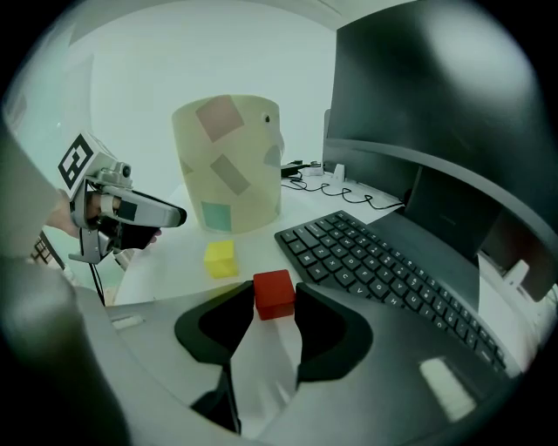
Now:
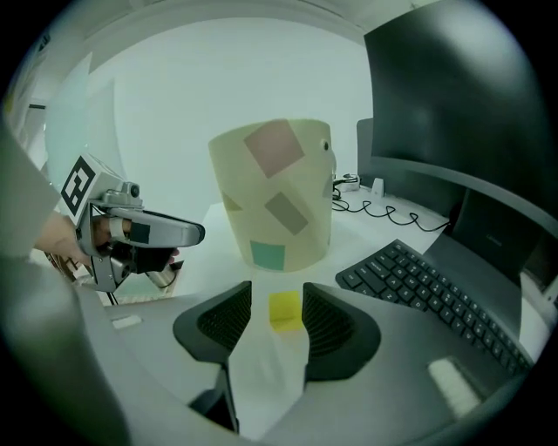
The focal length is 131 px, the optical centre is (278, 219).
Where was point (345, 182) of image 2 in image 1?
[309, 167]
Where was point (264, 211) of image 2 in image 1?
[210, 171]
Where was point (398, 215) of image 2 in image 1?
[353, 195]
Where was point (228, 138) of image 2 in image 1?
[185, 111]
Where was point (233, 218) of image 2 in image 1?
[187, 181]
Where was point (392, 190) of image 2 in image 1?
[353, 175]
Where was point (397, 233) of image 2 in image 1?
[346, 208]
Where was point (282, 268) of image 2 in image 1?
[230, 229]
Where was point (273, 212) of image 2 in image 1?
[217, 173]
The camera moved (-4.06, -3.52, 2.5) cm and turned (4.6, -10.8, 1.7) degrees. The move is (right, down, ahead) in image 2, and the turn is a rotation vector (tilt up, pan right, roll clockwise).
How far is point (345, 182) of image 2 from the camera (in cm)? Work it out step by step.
In image 1: (309, 167)
Lens distortion: too large to triangulate
Depth ≈ 44.0 cm
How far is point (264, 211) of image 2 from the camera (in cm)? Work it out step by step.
In image 1: (210, 171)
Lens distortion: too large to triangulate
Depth ≈ 13.8 cm
